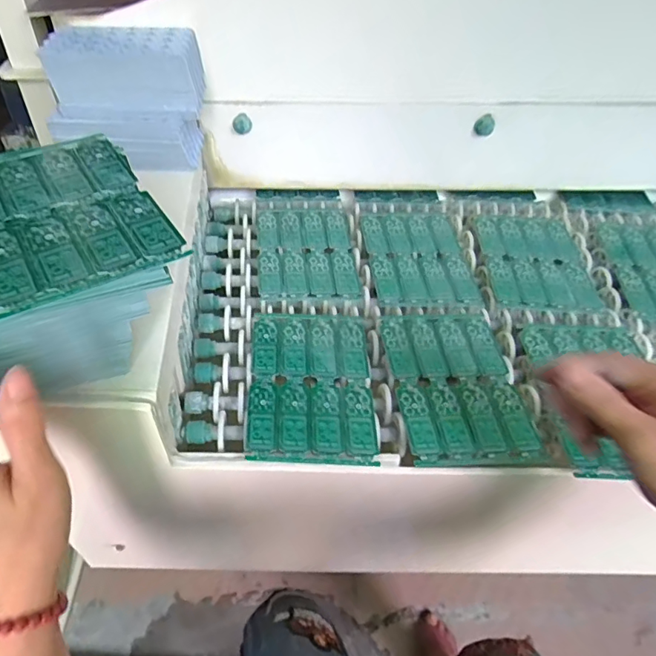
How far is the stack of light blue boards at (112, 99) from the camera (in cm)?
55.2
